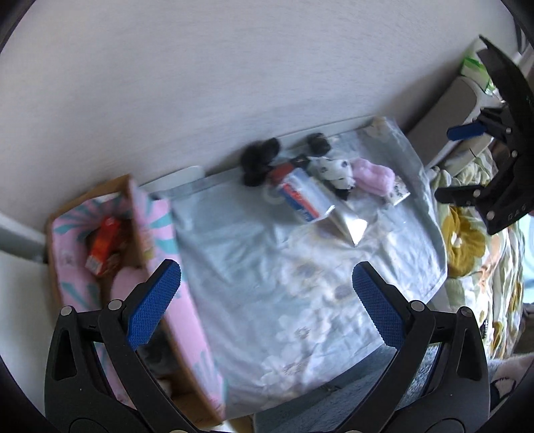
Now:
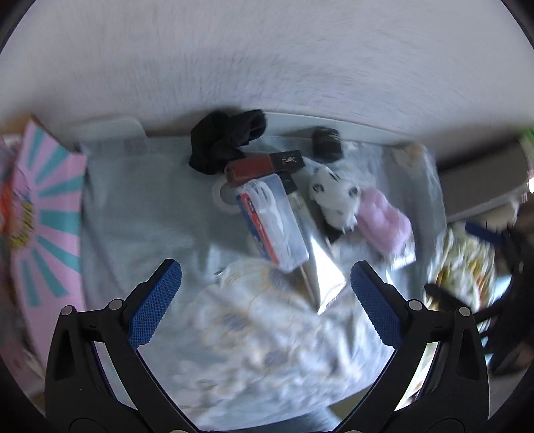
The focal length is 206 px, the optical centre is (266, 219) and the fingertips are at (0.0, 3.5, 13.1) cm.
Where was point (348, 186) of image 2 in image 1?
[340, 161]
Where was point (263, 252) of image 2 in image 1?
[307, 217]
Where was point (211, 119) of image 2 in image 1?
[248, 151]
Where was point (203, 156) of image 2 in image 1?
[254, 173]
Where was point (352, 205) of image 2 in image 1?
[347, 172]
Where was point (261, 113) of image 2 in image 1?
[275, 139]
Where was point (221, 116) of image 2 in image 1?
[253, 148]
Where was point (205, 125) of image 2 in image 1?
[247, 155]
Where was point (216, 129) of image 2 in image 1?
[254, 155]
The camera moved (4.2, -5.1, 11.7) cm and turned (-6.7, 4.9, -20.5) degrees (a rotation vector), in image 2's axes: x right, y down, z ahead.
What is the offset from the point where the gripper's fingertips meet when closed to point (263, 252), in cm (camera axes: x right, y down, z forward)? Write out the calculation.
Same point in image 1: (307, 217)
Lens distortion: small
Without the rotation = (307, 217) rotated by (6.7, -4.9, 20.5) degrees = (292, 205)
Disparity in y = 205 - 252 = -47 px
Pixels from centre = 205 - 219 = -14 px
Depth = (focal length × move down - pixels from centre × move ahead) / disparity = (206 × (-5.1) - (-14) × 11.7) / (-47) = (-1050.6 - (-163.8)) / (-47) = -886.8 / (-47) = 18.9 cm
Right of the camera = (x - centre x) × depth / focal length = (263 - 266) × 18.9 / 206 = -0.3 cm
Down from the camera = (y - centre y) × depth / focal length = (252 - 219) × 18.9 / 206 = 3.0 cm
Offset = (right, down, depth) - fingertips = (-0.3, 3.0, 18.9) - (0.0, 3.5, 13.1) = (-0.3, -0.5, 5.8) cm
Is that point where the fingertips would close? no
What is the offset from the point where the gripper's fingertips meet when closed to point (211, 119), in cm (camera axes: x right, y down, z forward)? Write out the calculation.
Same point in image 1: (248, 151)
Lens distortion: too large to triangulate
Depth ≈ 17.5 cm
Right of the camera ≈ -5.3 cm
Down from the camera ≈ -9.6 cm
Offset = (right, down, depth) - fingertips = (-5.3, -9.6, 17.5) - (0.0, 3.5, 13.1) = (-5.3, -13.1, 4.4) cm
Is that point where the fingertips would close? no
